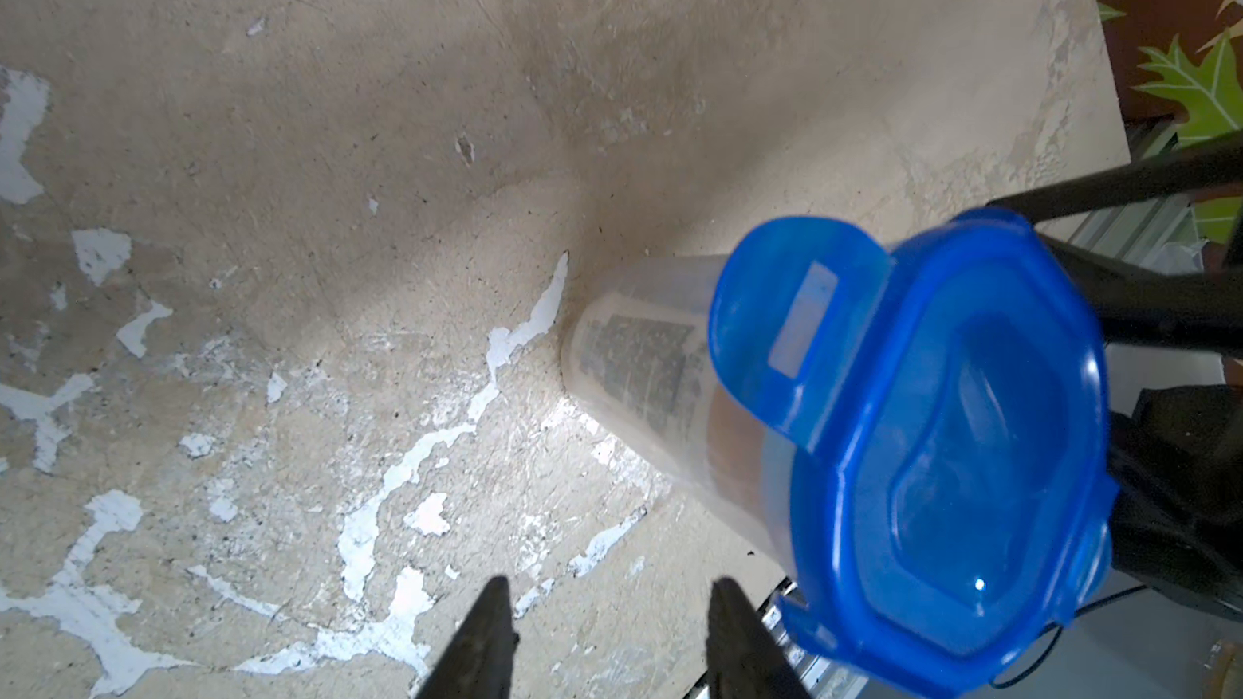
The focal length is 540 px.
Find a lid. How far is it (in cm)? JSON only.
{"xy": [920, 362], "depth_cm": 9.1}
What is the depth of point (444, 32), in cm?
19.2
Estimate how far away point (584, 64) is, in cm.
21.5
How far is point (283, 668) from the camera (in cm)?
18.5
